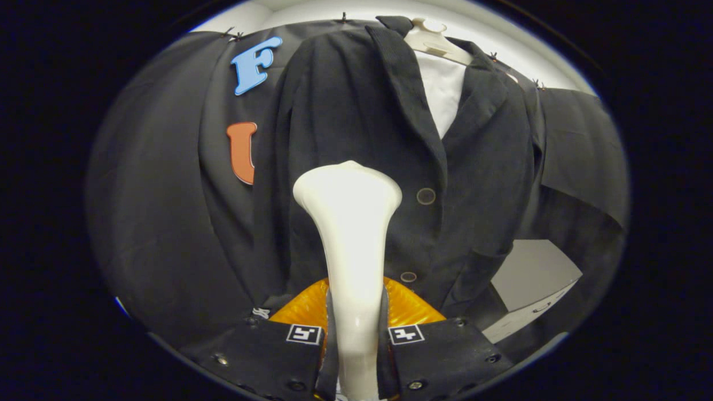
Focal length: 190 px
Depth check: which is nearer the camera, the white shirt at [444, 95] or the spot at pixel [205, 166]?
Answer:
The white shirt at [444, 95].
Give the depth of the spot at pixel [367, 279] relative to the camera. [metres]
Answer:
0.106 metres.
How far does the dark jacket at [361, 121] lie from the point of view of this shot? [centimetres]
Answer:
17.5 centimetres.
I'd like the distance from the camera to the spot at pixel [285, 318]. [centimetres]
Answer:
7.3 centimetres.
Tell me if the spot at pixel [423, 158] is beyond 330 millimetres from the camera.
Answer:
No.
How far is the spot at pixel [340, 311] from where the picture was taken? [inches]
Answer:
3.8 inches.
